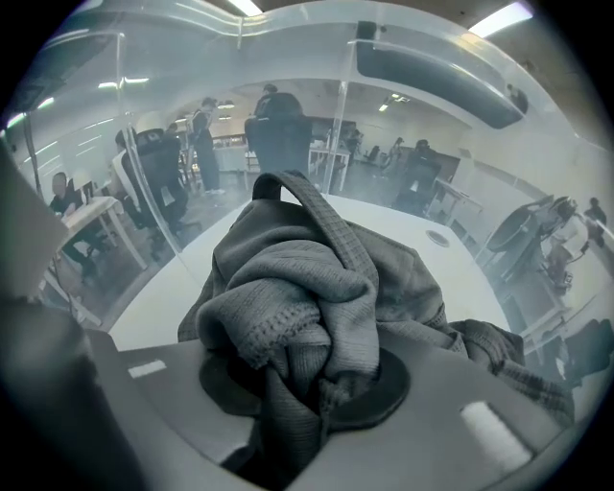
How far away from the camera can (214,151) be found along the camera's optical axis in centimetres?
52.7

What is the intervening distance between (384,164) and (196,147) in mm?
957

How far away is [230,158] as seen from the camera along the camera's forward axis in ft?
2.04

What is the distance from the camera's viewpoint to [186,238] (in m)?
0.49

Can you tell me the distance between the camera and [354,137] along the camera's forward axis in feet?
2.23

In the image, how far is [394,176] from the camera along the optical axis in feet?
2.45

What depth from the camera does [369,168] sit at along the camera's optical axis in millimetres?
759

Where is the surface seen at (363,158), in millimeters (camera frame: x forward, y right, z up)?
(738, 329, 524)

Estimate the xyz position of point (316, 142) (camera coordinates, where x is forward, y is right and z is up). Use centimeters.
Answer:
(68.4, 5.0, 57.5)

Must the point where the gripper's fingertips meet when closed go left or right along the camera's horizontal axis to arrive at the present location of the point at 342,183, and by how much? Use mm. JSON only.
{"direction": "right", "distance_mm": 234}

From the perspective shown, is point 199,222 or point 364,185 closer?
point 199,222

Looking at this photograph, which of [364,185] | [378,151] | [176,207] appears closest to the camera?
[176,207]

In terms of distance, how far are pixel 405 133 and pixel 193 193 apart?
43.69 inches

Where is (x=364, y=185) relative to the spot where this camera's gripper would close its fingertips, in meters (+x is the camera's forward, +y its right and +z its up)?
(0.720, 0.363, 0.443)

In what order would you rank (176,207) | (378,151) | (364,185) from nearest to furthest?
(176,207)
(378,151)
(364,185)

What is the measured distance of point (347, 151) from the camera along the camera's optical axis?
0.73m

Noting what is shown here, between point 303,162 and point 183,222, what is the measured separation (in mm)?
676

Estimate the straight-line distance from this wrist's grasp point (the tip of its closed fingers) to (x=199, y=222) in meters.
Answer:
0.66

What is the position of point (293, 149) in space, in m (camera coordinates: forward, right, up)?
(0.714, -0.077, 0.553)

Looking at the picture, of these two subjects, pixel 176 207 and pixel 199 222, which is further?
pixel 199 222

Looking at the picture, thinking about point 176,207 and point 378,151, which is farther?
point 378,151

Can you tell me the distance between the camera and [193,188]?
0.48 metres

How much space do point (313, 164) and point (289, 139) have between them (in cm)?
19.3

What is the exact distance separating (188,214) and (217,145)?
35.1 cm

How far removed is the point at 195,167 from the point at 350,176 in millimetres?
817

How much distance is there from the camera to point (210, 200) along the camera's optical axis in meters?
0.58
